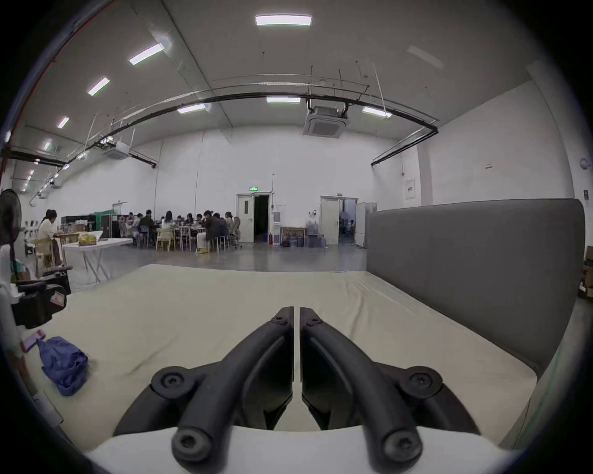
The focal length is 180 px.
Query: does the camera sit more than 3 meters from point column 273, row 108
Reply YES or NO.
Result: YES
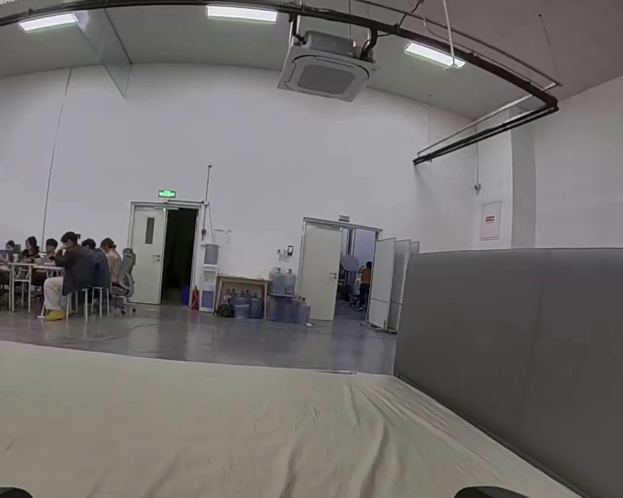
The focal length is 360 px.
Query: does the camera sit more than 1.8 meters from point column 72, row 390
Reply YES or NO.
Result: NO
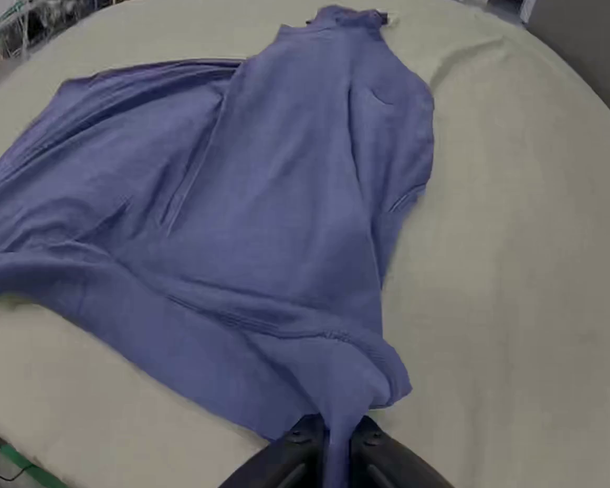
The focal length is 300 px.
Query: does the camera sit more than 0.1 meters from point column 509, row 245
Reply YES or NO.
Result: YES
